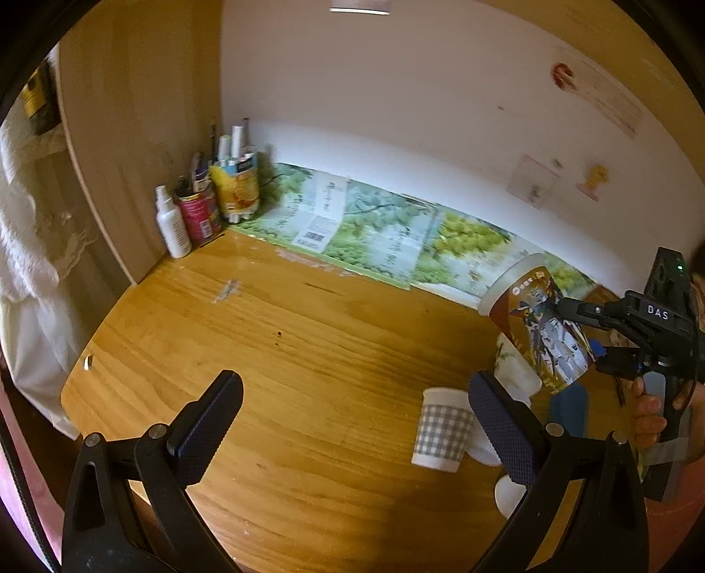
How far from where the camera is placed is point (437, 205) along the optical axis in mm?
409

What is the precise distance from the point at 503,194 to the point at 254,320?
414mm

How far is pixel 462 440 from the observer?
23.2 cm

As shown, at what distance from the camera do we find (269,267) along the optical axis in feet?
1.354

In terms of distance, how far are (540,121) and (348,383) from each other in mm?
438

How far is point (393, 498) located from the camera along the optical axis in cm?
23.4

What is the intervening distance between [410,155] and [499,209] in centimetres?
16.5

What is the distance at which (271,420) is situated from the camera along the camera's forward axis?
0.276m

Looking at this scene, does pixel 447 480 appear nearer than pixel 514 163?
Yes

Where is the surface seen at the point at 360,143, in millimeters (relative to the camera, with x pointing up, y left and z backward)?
(237, -11, -376)

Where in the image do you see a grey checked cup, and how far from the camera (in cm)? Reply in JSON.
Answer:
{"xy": [441, 430], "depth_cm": 23.8}

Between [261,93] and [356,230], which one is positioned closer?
[261,93]

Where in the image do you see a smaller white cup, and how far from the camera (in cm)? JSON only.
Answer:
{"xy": [513, 494], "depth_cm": 21.0}

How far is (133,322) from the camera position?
1.031ft

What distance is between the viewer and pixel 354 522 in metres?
0.213

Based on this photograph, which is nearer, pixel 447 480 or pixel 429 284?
pixel 447 480

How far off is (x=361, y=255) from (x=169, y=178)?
0.359 metres

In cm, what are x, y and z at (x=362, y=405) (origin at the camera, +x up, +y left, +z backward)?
(-13.1, -1.1, -30.2)

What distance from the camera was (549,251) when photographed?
15.07 inches
